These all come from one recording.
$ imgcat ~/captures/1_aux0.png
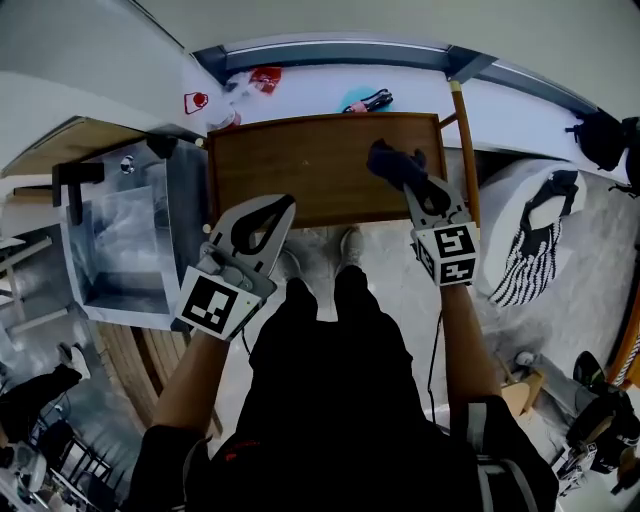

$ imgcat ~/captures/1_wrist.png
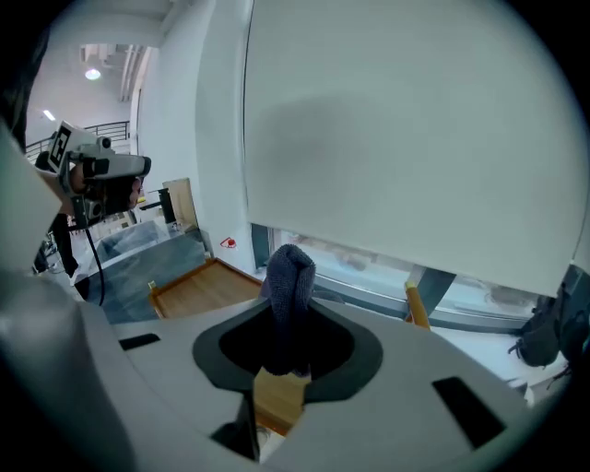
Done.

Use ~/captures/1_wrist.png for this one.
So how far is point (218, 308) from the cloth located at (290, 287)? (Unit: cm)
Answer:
37.2 cm.
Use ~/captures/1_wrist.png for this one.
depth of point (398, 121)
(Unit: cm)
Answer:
27.0 cm.
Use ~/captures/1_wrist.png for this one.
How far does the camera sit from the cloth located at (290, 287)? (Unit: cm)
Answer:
8.7 cm.
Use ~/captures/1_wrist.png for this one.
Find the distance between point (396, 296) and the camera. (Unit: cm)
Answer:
59.3 cm.
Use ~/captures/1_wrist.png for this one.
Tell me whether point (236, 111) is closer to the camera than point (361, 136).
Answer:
No.
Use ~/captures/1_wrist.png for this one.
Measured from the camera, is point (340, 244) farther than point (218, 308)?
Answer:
Yes.
